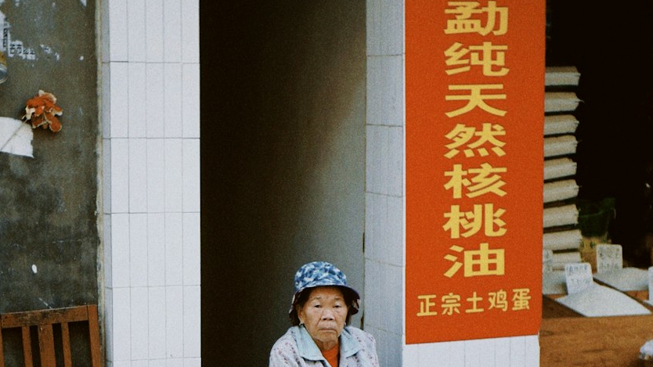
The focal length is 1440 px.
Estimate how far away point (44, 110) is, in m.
6.059
